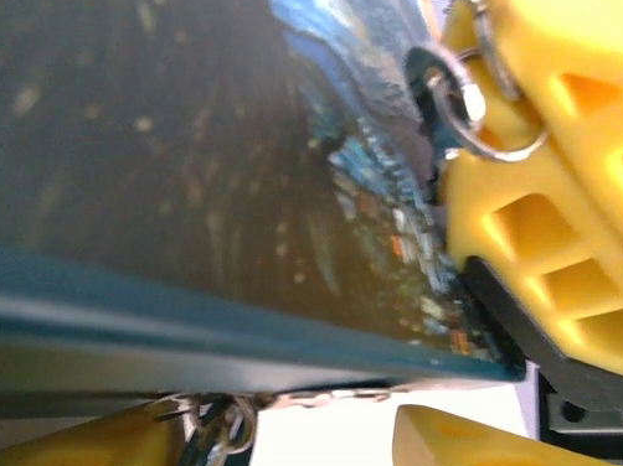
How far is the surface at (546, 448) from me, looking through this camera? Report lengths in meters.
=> 0.073 meters.
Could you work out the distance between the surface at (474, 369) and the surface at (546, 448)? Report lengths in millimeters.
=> 15 millimeters.
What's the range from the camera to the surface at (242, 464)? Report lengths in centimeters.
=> 8.7 centimeters.
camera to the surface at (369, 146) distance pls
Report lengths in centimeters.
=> 6.6 centimeters.
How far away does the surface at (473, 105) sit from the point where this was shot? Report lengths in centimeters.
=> 6.0 centimeters.
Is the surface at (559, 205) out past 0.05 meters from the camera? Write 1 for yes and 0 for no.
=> 1
